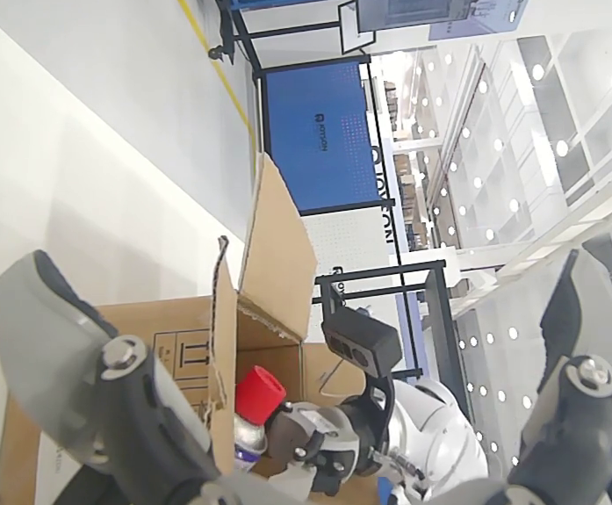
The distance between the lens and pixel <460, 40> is 135 inches.
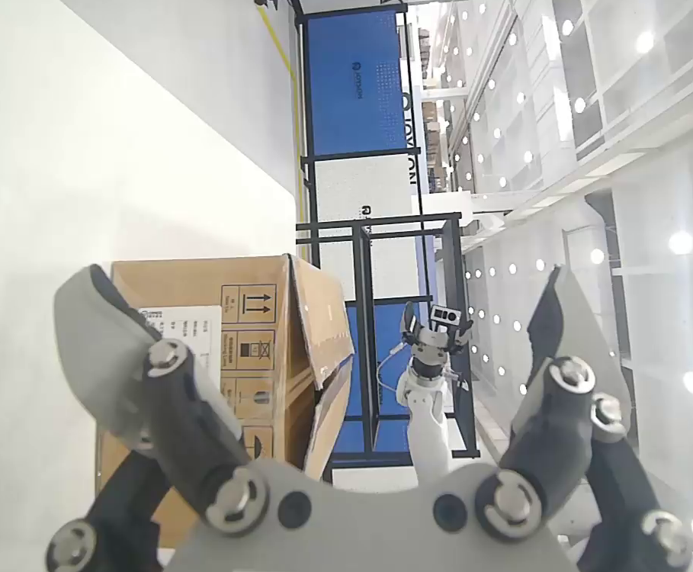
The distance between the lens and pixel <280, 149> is 114 inches.
